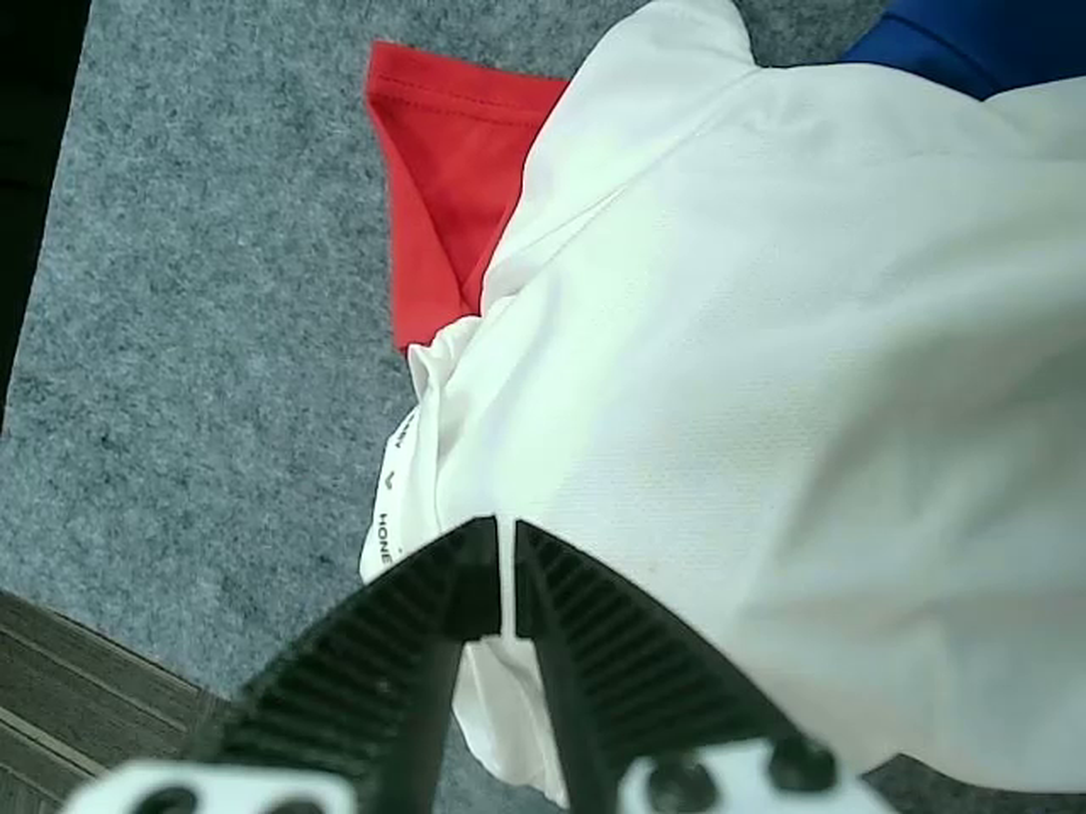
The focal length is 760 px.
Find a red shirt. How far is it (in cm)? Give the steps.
Location: (445, 189)
Opposite edges: (407, 351), (470, 63)
Size in pixels = sqrt((470 - 407)^2 + (351 - 63)^2) = 295 px
True size: about 9.8 cm
Distance = focal length * true size / size in pixels = 760 * 9.8 / 295 = 25.2 cm
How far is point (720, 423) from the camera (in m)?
0.16
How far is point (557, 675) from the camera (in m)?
0.10
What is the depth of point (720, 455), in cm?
16.1
